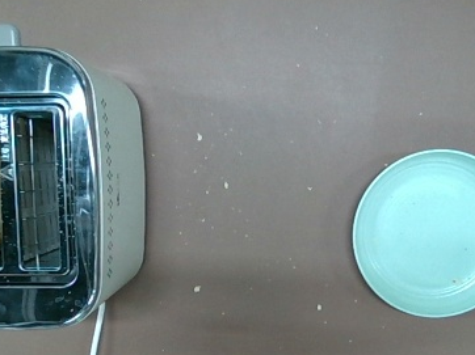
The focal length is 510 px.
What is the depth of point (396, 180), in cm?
59.3
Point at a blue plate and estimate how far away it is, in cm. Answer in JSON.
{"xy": [438, 228], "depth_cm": 60.0}
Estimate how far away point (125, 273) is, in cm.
53.9
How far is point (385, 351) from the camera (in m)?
0.625
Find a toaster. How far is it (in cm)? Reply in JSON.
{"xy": [67, 123], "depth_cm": 42.7}
